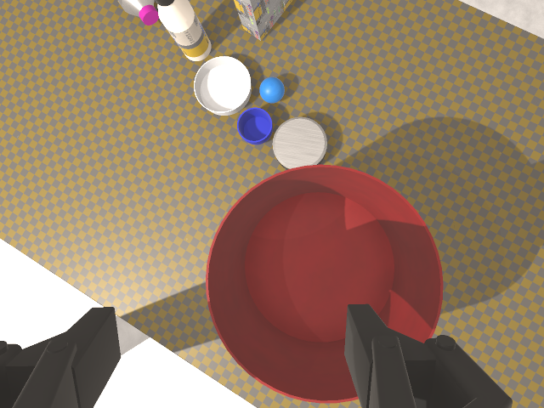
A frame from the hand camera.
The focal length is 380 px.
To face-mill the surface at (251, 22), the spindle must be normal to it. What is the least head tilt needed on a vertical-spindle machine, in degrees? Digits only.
90
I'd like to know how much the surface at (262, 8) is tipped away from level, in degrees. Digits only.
90
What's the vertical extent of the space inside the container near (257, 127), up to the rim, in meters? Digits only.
0.030
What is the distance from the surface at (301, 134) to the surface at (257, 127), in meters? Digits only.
0.083
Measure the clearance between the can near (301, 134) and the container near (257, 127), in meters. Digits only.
0.007
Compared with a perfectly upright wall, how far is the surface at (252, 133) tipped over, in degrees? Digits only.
90
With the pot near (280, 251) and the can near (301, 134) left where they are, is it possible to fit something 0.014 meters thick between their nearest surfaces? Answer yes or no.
yes
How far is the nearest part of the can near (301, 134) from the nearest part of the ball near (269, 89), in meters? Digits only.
0.039
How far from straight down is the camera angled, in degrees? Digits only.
8
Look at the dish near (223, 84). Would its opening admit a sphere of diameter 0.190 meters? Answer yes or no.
no
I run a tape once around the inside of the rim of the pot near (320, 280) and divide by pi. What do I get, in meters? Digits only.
0.246
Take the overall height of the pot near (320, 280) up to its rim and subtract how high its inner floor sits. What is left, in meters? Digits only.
0.190
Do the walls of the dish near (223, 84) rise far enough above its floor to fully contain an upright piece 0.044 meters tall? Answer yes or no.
no
